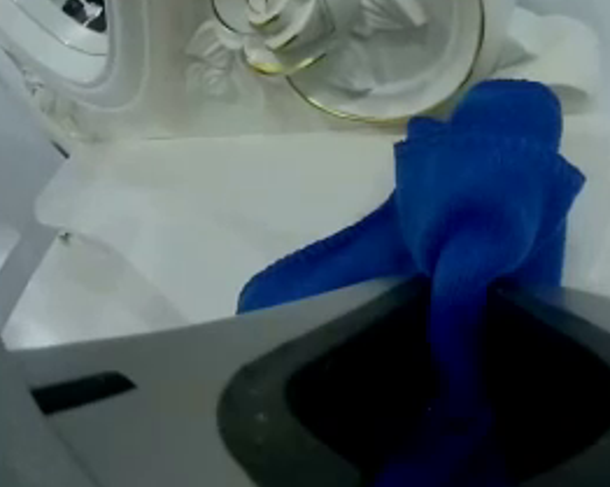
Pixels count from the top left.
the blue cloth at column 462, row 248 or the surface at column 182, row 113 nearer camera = blue cloth at column 462, row 248
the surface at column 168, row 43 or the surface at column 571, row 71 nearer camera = surface at column 571, row 71
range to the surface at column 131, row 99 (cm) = 29.4
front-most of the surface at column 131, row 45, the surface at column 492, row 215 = surface at column 492, row 215
